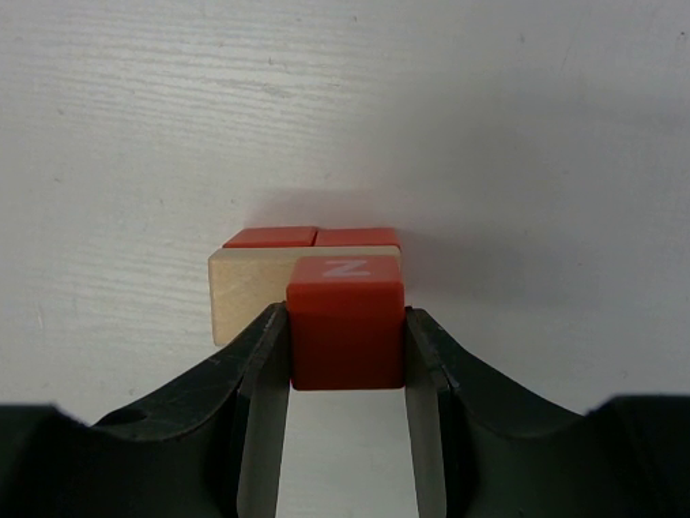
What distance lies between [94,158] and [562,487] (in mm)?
199

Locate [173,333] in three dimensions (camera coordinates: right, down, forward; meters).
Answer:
(-0.069, 0.030, 0.215)

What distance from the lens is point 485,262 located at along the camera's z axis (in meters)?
0.20

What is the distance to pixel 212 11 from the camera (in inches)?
7.28

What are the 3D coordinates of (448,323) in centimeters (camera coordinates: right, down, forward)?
(4.0, 2.5, 21.0)

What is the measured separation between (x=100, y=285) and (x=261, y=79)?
0.336 ft

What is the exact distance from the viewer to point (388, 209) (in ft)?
0.66

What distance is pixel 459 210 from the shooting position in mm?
199

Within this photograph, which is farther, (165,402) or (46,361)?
(46,361)

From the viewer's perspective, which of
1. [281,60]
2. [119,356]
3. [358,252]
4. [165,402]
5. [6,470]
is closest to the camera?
[6,470]

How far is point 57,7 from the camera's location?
0.611 feet

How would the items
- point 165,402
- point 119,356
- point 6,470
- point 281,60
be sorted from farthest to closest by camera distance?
point 119,356
point 281,60
point 165,402
point 6,470

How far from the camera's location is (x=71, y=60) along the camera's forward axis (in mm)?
191

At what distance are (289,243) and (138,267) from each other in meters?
0.07

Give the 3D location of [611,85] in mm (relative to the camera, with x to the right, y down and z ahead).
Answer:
(94, -61, 186)

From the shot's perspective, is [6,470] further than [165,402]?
No

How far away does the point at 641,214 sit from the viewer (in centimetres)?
19.7

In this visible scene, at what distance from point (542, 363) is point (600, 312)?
3.0cm

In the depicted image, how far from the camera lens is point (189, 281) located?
210 millimetres

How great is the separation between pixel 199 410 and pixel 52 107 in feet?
0.54

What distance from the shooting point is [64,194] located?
0.666ft

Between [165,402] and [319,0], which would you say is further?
[319,0]

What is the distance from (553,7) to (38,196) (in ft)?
0.66
